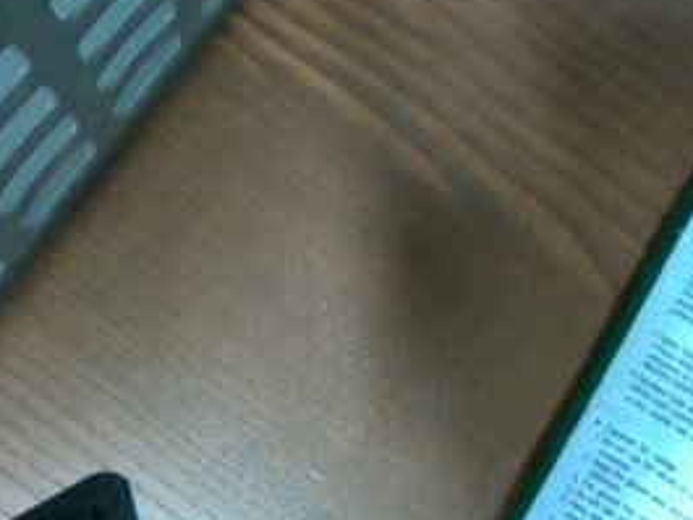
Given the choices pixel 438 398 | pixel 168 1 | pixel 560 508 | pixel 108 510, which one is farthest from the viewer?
pixel 438 398

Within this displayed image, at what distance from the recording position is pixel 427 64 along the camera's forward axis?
11.51 inches

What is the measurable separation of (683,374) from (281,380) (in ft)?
0.416

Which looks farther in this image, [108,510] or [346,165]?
[346,165]

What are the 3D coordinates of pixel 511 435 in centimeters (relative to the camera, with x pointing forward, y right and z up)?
(26.9, 5.3, -5.6)

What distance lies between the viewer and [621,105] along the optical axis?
28.9cm

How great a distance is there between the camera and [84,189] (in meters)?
0.286

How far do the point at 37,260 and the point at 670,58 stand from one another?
0.223 m

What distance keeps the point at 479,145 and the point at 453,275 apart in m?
0.046

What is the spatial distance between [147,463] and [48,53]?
13.9 centimetres

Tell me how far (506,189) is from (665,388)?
8.4 centimetres

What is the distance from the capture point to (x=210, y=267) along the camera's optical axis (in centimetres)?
28.0

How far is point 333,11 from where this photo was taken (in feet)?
0.973

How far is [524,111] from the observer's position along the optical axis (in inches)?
11.39

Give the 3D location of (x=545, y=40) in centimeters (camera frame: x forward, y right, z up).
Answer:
(29.4, 7.1, 7.9)

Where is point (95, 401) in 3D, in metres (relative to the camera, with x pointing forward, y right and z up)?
(0.274, -0.073, -0.042)

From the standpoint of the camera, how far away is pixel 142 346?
0.276m

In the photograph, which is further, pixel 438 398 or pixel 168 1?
pixel 438 398

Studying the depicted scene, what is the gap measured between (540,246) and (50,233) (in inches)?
6.10

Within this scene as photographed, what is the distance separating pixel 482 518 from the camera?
0.869 feet

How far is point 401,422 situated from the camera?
271 mm

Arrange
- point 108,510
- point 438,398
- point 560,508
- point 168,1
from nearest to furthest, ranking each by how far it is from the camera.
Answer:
point 108,510, point 168,1, point 560,508, point 438,398

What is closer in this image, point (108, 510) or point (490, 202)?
point (108, 510)
